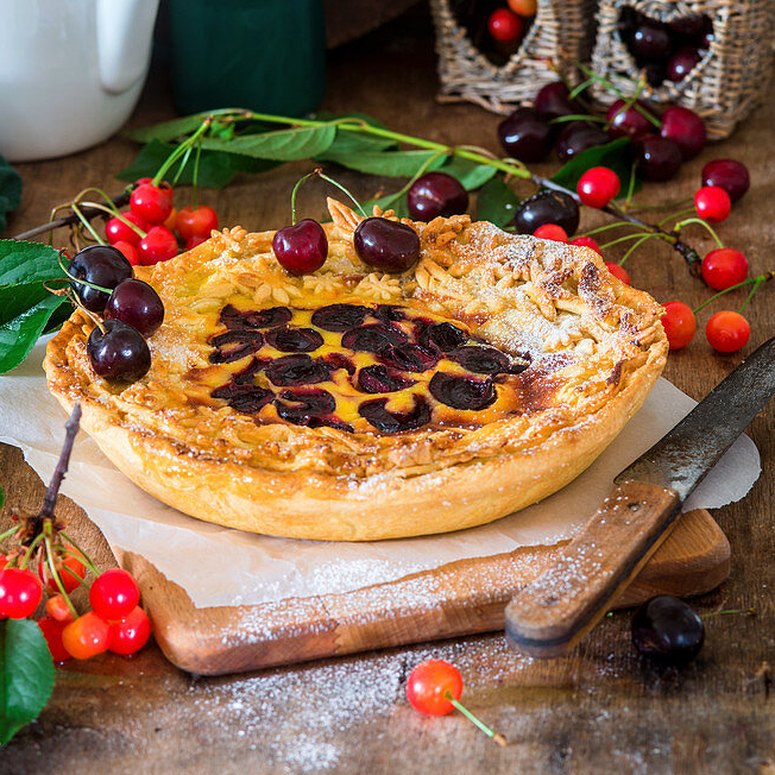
Query: Compute the norm of the vector from the wicker basket seen at (544, 31) to the golden pastry crust seen at (354, 458). Use cm. No need to be exact. Just the number.
Result: 41
Query: Which object has the greater depth, the wooden cutting board seen at (396, 604) or the wicker basket seen at (544, 31)?
Result: wicker basket
Query: Could you tell me how long the golden pastry crust is in the real world? Use cm. No need to be exact. Just the number.
Result: 22
Query: For the log: distance between the wooden cutting board seen at (396, 604) and the white parchment paper seen at (306, 560)? Use cm. No need to be exact. Just the number.
Result: 4
Query: i need the depth for the white parchment paper
Use cm. No need to be exact. Just the number.
Result: 67
